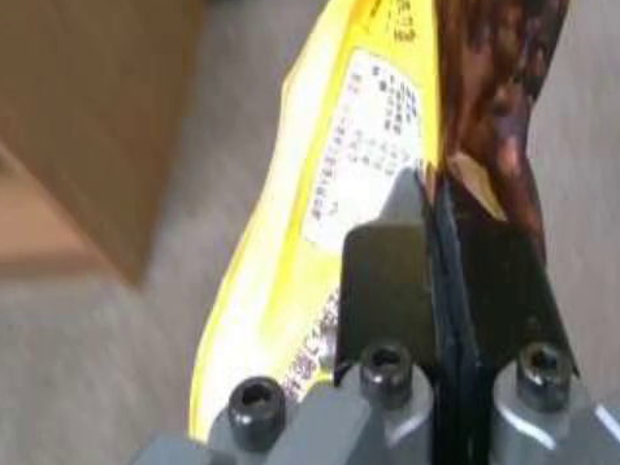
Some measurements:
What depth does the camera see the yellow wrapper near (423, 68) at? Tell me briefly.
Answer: I'd estimate 13.4 cm.
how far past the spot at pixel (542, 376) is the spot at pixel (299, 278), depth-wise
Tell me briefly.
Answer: Depth difference is 6.2 cm.
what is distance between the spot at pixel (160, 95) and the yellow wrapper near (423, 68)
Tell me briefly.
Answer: I'd say 46.3 cm.
